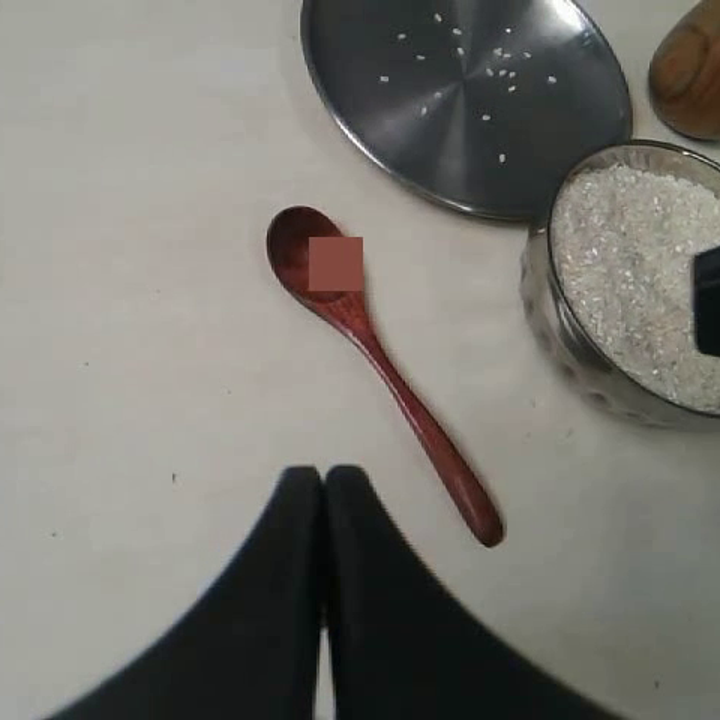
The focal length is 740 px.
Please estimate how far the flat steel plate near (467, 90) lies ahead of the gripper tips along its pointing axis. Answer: 352 mm
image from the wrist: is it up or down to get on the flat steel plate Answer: up
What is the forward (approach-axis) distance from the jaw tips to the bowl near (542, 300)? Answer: 209 mm
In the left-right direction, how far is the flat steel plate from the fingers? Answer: right 88 mm
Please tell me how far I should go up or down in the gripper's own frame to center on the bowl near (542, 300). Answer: down 32 mm
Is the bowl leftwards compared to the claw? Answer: no
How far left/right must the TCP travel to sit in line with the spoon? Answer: right 31 mm
